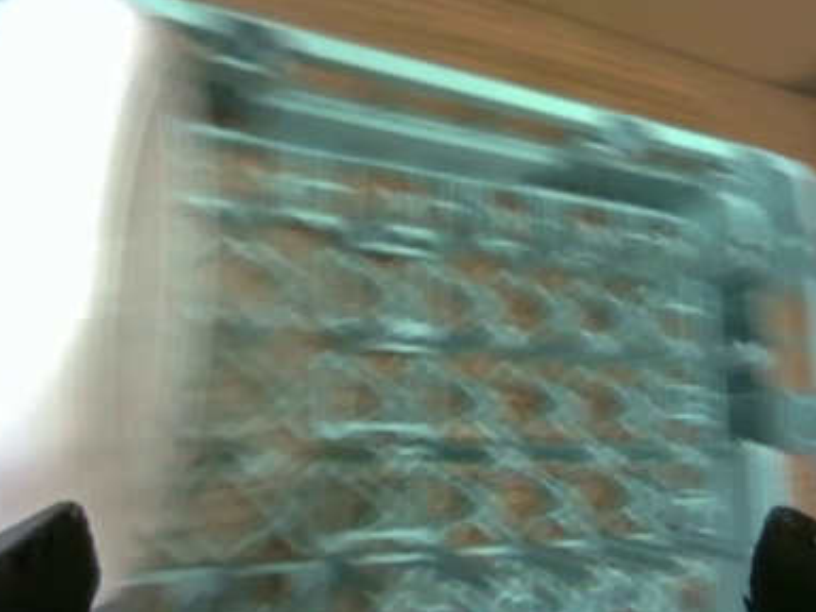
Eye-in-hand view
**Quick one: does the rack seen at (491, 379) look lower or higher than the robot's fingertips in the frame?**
In the frame, the rack seen at (491, 379) appears higher than the robot's fingertips.

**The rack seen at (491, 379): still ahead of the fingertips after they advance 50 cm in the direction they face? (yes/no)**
No

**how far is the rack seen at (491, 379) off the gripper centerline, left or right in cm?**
Something like 3.7 cm right.

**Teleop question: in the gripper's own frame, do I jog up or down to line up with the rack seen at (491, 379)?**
It's down.

